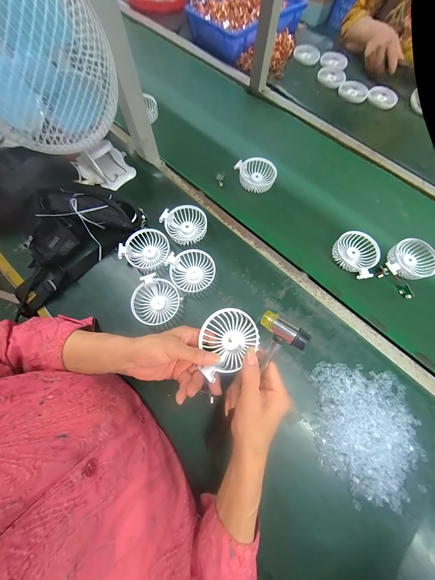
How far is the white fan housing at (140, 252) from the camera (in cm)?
40.1
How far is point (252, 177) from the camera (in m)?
0.456
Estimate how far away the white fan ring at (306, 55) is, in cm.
63.2
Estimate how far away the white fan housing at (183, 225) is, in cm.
41.8
